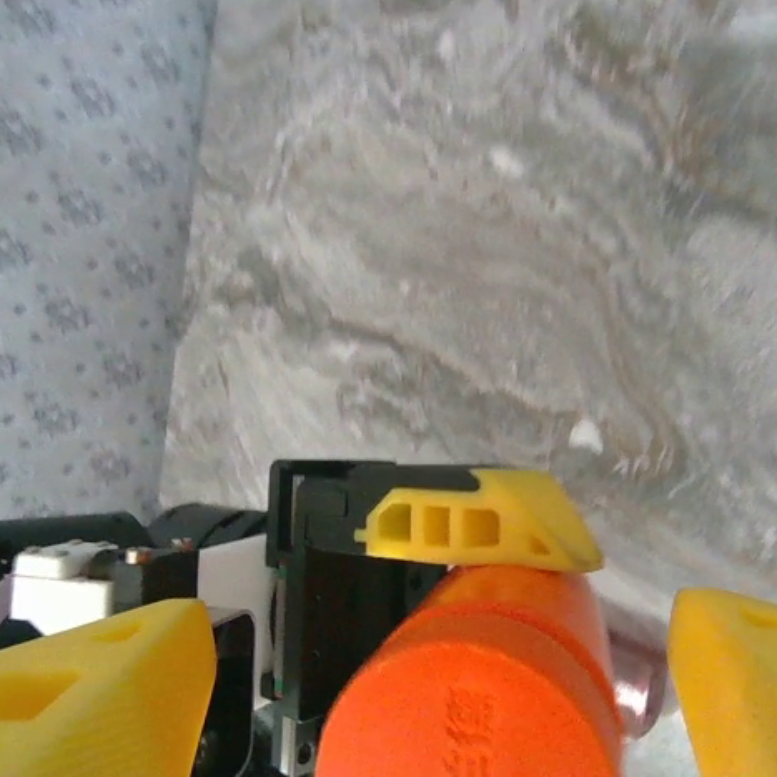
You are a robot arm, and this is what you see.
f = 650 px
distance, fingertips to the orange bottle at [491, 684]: 0.017 m.
